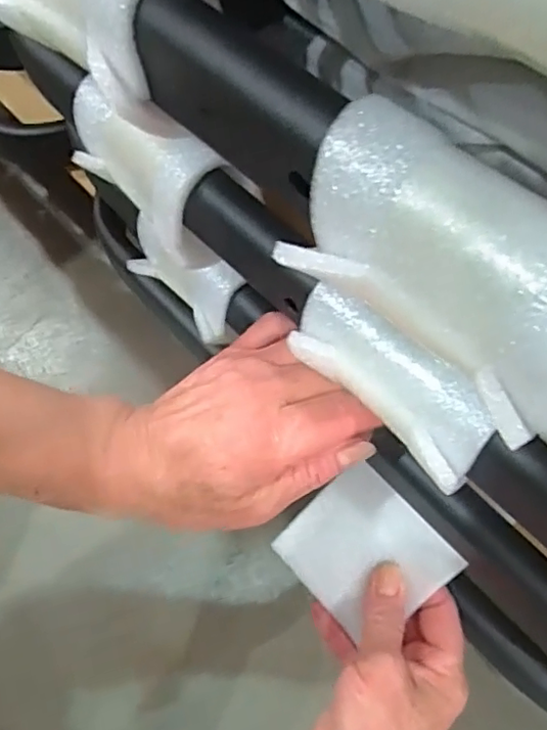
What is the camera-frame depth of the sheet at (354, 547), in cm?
33.2
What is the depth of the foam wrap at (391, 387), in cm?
21.1
